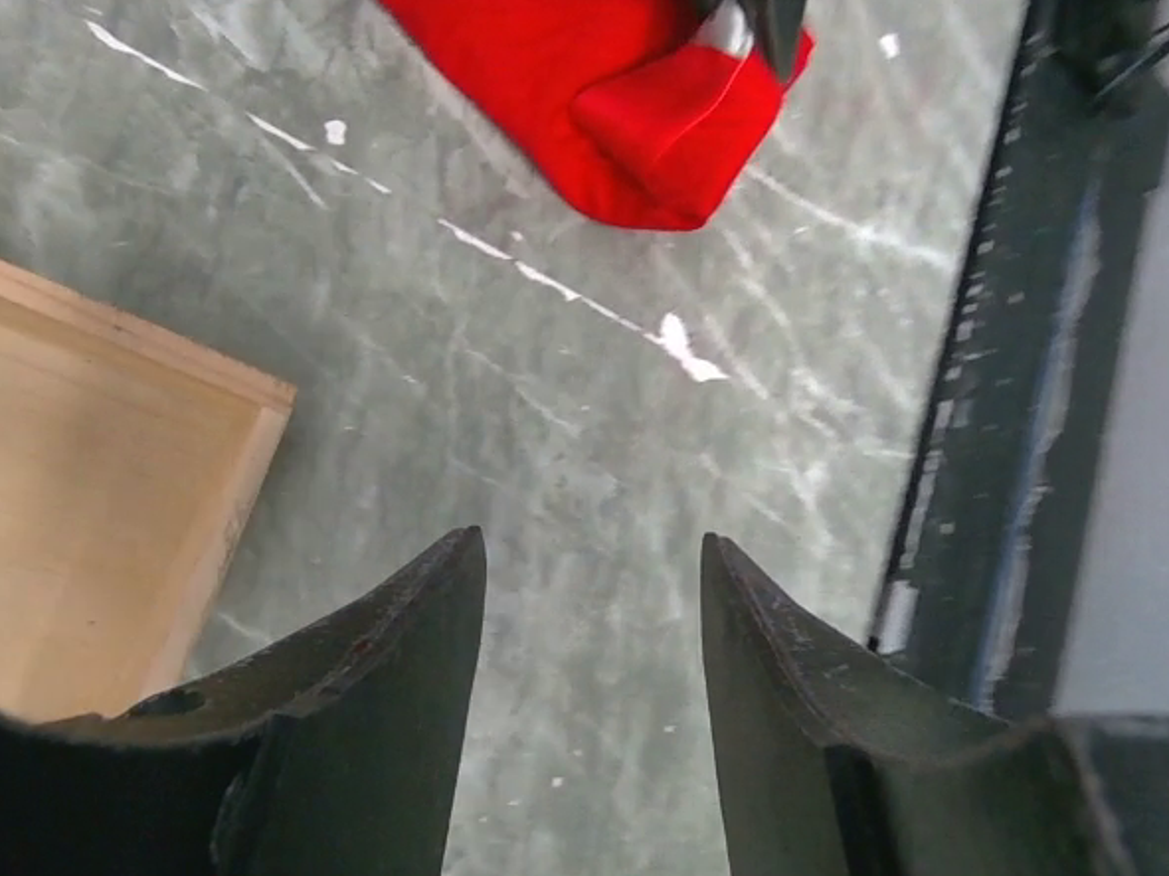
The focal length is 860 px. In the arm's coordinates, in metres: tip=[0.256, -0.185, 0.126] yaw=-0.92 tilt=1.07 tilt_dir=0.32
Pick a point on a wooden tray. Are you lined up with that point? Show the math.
Wooden tray: pixel (32, 445)
Going straight down, the gripper lands at: (407, 541)
Offset right in the picture ≈ -0.092 m
Offset up in the picture ≈ 0.022 m
Picture right, in the arm's axes = (cos(yaw), sin(yaw)) = (cos(-0.92), sin(-0.92)) = (0.606, -0.796)
Picture up, in the arm's axes = (-sin(yaw), cos(yaw)) = (0.796, 0.606)
Move = offset right × picture right + offset up × picture up = -0.092 × (0.606, -0.796) + 0.022 × (0.796, 0.606) = (-0.038, 0.087) m
Target = tip + move = (0.256, -0.185) + (-0.038, 0.087) = (0.218, -0.098) m
Distance to move = √((-0.038)² + 0.087²) = 0.095 m
Lined up (within 0.02 m)? 0.095 ≥ 0.02, so no
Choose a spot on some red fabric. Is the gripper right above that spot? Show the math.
Red fabric: pixel (631, 109)
Going straight down, the gripper lands at: (407, 541)
Offset right in the picture ≈ 0.056 m
Offset up in the picture ≈ 0.132 m
Picture right, in the arm's axes = (cos(yaw), sin(yaw)) = (cos(-0.92), sin(-0.92)) = (0.606, -0.796)
Picture up, in the arm's axes = (-sin(yaw), cos(yaw)) = (0.796, 0.606)
Move = offset right × picture right + offset up × picture up = 0.056 × (0.606, -0.796) + 0.132 × (0.796, 0.606) = (0.139, 0.035) m
Target = tip + move = (0.256, -0.185) + (0.139, 0.035) = (0.395, -0.150) m
Distance to move = √(0.139² + 0.035²) = 0.143 m
Lined up (within 0.02 m)? 0.143 ≥ 0.02, so no
